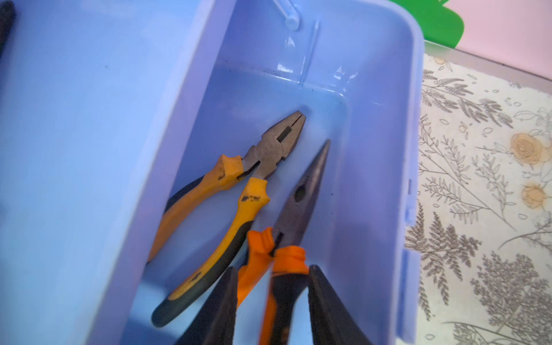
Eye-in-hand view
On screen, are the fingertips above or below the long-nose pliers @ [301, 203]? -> Below.
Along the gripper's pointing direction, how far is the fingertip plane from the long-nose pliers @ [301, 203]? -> 1.9 in.
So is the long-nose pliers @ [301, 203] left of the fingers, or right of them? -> Right.
